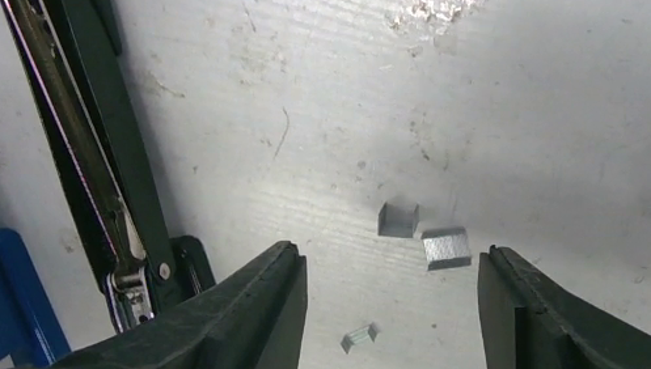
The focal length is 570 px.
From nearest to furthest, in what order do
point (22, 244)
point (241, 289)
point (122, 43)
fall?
point (241, 289), point (122, 43), point (22, 244)

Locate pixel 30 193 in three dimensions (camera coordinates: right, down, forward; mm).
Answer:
(-118, 3, 247)

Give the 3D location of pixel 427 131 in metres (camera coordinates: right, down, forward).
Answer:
(0.037, -0.019, 0.200)

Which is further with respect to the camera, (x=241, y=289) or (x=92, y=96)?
(x=92, y=96)

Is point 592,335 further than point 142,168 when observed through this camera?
No

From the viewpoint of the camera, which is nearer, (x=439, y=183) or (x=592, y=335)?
(x=592, y=335)

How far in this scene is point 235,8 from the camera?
0.679 ft

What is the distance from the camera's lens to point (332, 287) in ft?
0.734

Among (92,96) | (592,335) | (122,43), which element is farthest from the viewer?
(122,43)

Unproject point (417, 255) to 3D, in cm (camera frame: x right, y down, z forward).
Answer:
(3.5, 2.7, 21.2)

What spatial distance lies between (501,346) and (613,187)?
0.339 feet

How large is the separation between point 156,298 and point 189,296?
0.053 ft

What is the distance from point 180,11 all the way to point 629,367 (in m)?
0.192

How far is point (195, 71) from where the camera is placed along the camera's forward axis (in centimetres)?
21.7

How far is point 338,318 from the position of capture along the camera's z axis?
226 millimetres

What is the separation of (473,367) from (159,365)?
17.2 centimetres

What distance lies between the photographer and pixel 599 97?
0.182m

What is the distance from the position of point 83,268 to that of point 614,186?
21.3cm

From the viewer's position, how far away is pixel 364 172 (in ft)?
0.687

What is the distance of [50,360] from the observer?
0.257 metres

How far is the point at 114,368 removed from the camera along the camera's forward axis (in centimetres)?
7.1

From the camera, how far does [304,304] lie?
0.153 meters

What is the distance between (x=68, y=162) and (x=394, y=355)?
0.454 feet
